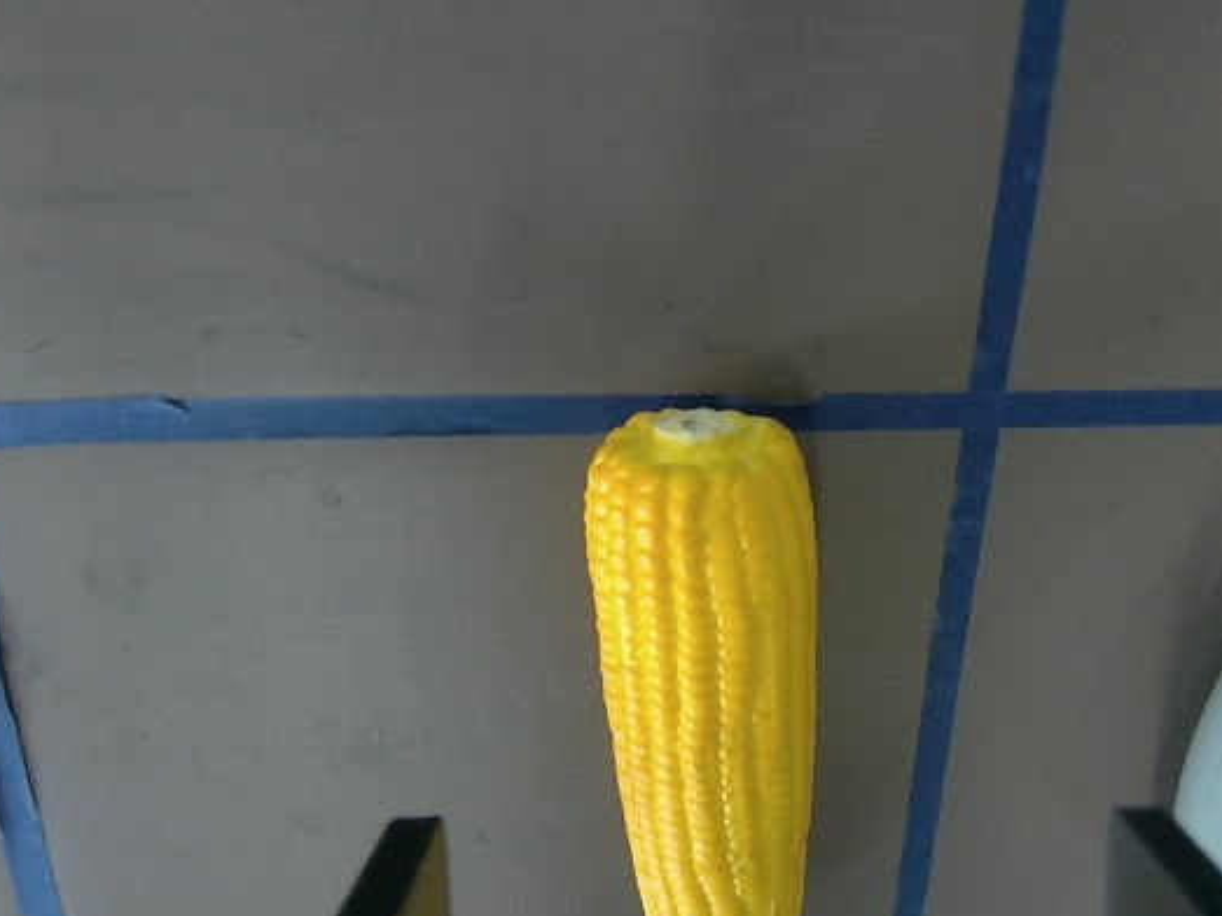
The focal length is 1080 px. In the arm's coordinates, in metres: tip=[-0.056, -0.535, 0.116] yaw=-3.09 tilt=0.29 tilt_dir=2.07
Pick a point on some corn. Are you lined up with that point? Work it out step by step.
Corn: pixel (702, 540)
Where the gripper would land: (699, 605)
Error right in the image: about 0.001 m
Error up in the image: about 0.014 m
Image right, in the arm's axes = (cos(yaw), sin(yaw)) = (cos(-3.09), sin(-3.09)) = (-0.999, -0.052)
Image up, in the arm's axes = (-sin(yaw), cos(yaw)) = (0.052, -0.999)
Move = error right * image right + error up * image up = 0.001 * (-0.999, -0.052) + 0.014 * (0.052, -0.999) = (0.000, -0.014) m
Goal = tip + move = (-0.056, -0.535) + (0.000, -0.014) = (-0.056, -0.549) m
Length of the move = sqrt(0.000^2 + (-0.014)^2) = 0.014 m
Lined up (within 0.02 m)? 0.014 < 0.02, so yes
